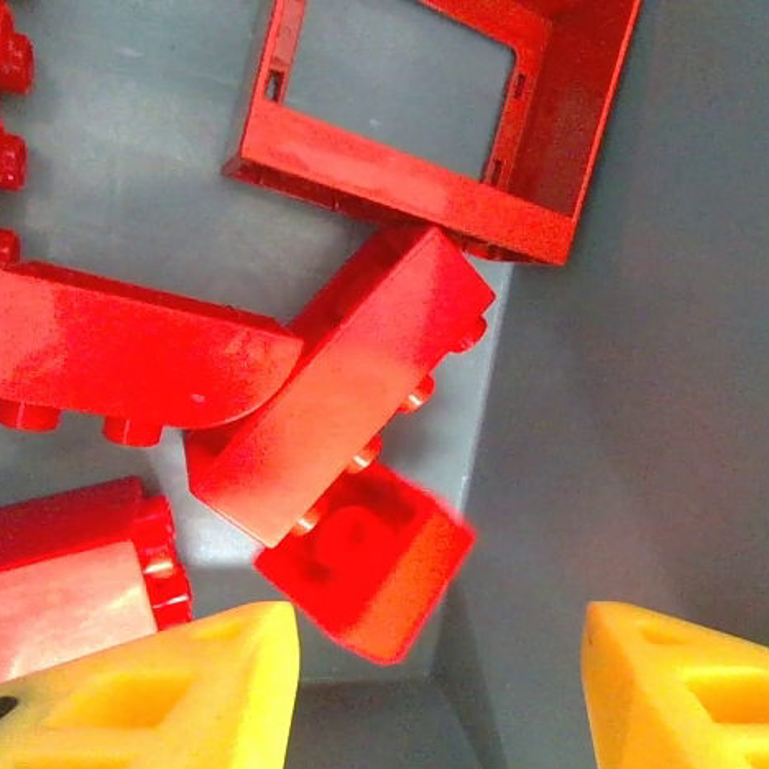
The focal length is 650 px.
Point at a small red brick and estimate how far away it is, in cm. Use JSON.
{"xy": [363, 557], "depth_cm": 12.2}
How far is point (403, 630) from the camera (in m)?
0.124
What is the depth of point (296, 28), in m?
0.111
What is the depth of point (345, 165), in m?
0.105
